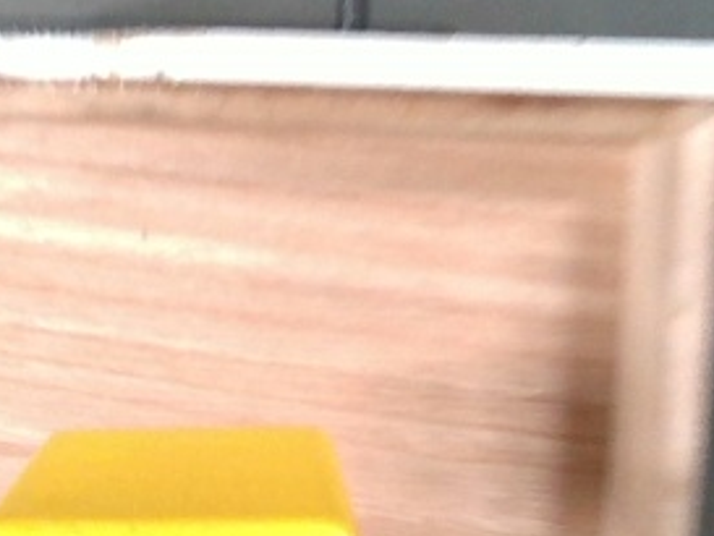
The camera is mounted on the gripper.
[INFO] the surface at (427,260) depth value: 28.7cm
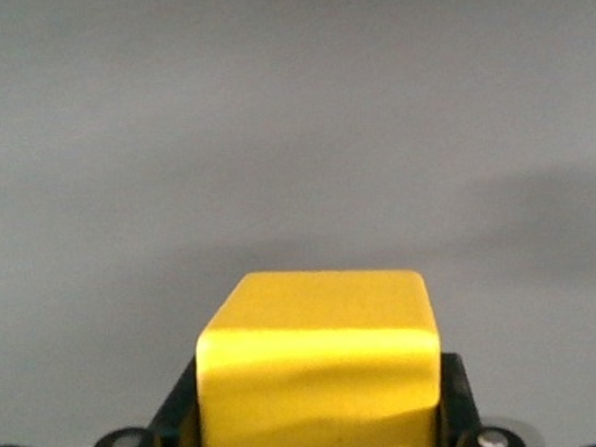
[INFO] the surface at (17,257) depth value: 33.0cm
